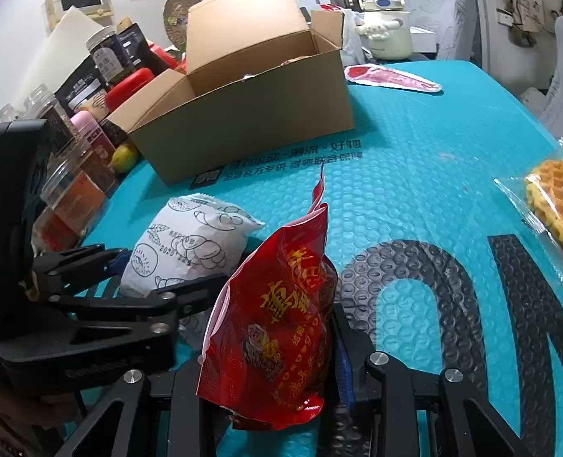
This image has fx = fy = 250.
The distance between the lens and the surface at <220, 225> is 6.0 inches.
The camera's distance to the surface at <155, 336> comes out to 3.2 inches.
The range from the camera to the surface at <146, 246> is 5.8 inches.
The z-distance from the camera to the surface at <429, 99> is 9.4 inches.
Of the pair the surface at <298, 204> and the surface at <432, 94>, the one farther out is the surface at <432, 94>.
Measured from the camera, the surface at <294, 337> is 3.5 inches away.
